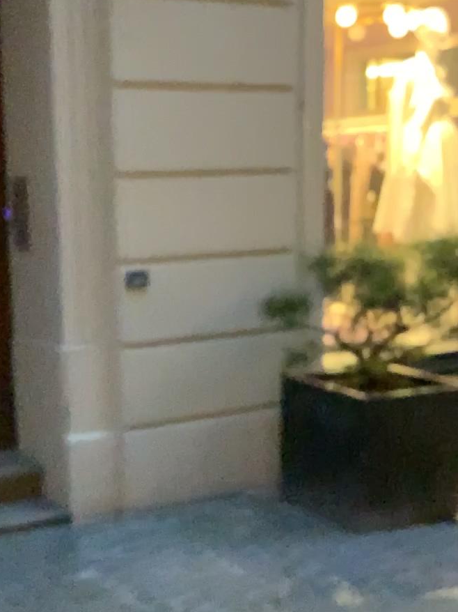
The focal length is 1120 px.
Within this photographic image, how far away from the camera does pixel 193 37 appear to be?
5.02 metres

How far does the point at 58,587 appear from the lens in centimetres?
404

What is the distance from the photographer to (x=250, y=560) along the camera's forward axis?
442 cm

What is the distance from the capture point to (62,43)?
4729 millimetres

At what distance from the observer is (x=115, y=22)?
15.9 feet

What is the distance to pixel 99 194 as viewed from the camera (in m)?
4.86

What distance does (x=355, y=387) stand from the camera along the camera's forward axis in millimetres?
4893

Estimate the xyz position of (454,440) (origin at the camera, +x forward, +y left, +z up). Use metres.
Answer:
(5.03, -0.99, -0.60)

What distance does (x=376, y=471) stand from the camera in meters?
4.87

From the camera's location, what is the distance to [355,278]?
498cm
